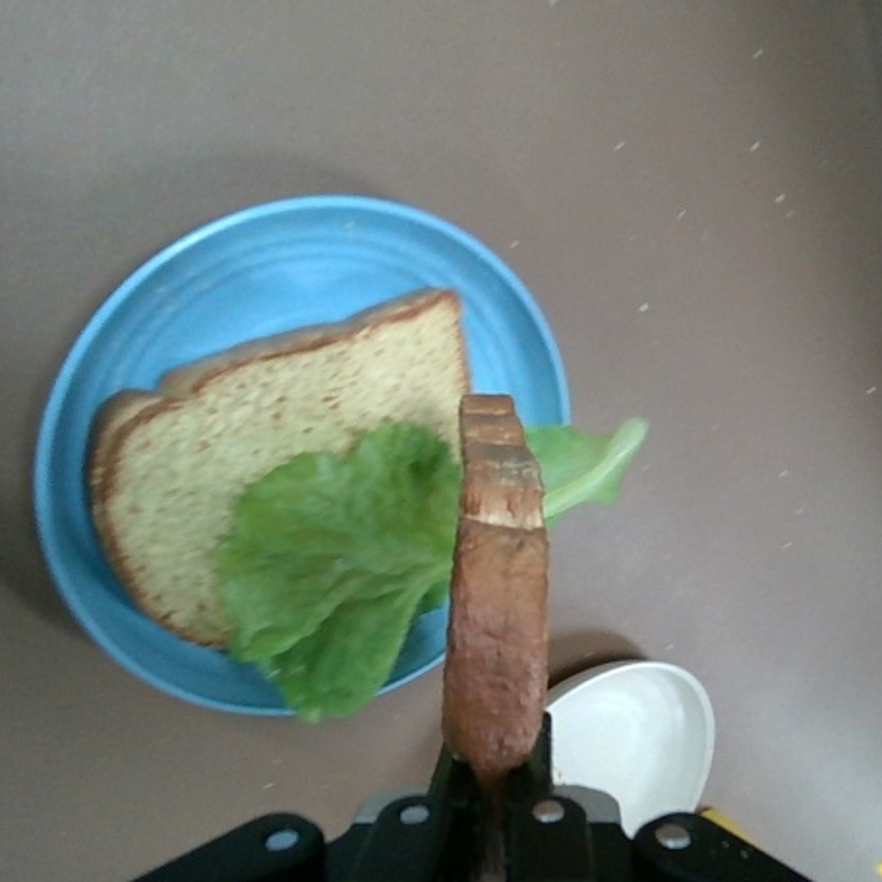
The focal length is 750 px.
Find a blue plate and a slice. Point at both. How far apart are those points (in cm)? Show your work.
Blue plate: pixel (271, 269), depth ≈ 26.0 cm
Slice: pixel (180, 449), depth ≈ 24.3 cm
Difference in the image plane ≈ 6.7 cm
Depth difference = 26.0 - 24.3 = 1.7 cm
Straight-line distance = √(difference in the image plane² + depth difference²) = √(6.7² + 1.7²) = 6.9 cm
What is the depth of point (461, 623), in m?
0.14
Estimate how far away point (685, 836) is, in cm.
10.8
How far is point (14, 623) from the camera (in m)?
0.25
